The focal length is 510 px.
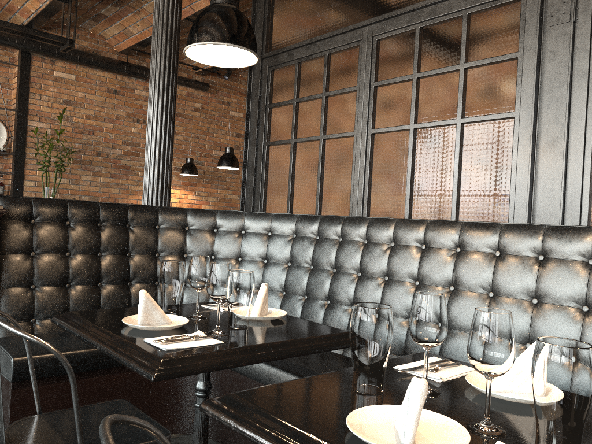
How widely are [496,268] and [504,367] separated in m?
1.21

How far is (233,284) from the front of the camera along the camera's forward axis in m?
1.76

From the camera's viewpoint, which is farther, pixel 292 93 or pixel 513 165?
pixel 292 93

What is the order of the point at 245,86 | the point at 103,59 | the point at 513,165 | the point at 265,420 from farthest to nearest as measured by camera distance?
the point at 245,86, the point at 103,59, the point at 513,165, the point at 265,420

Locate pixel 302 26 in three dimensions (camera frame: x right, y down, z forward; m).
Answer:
(0.05, -1.46, 3.84)

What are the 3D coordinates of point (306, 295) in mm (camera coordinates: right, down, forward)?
(58, 420, 2920)

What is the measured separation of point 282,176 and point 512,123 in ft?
5.90

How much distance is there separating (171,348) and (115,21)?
6.38 m

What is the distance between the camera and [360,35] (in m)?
3.37

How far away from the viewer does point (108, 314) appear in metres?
1.99

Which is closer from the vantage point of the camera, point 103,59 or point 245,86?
point 103,59

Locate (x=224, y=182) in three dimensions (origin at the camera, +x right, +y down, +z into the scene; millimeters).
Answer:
(-1238, -671, 8818)

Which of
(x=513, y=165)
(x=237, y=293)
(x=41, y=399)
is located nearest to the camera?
(x=237, y=293)

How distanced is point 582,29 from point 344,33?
5.09 ft

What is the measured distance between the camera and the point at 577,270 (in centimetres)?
190

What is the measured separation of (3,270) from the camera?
2610 mm

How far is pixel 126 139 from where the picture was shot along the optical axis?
765cm

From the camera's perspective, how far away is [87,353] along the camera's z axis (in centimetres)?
240

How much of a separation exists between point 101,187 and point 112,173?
256 mm

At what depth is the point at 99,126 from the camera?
24.2 ft

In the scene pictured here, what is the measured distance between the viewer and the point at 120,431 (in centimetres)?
163

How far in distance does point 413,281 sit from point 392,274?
0.38ft

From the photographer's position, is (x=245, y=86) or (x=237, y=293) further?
(x=245, y=86)
